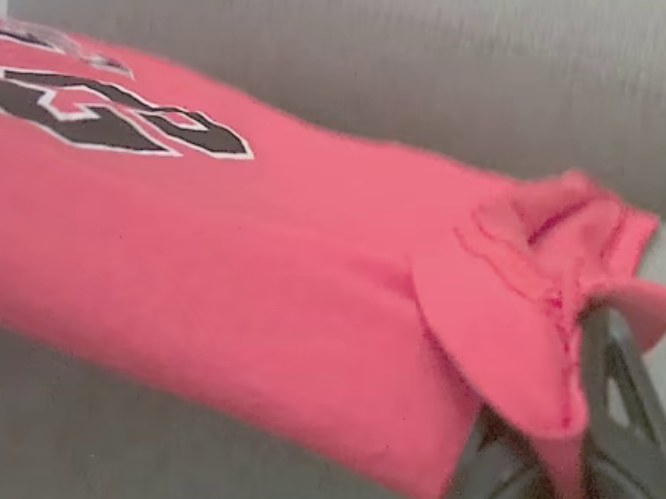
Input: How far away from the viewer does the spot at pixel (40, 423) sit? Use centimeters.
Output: 19.8 cm
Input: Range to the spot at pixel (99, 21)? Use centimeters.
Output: 47.2 cm
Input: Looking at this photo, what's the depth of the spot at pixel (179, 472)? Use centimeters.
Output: 18.8 cm
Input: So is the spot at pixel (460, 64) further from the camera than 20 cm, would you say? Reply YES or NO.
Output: YES
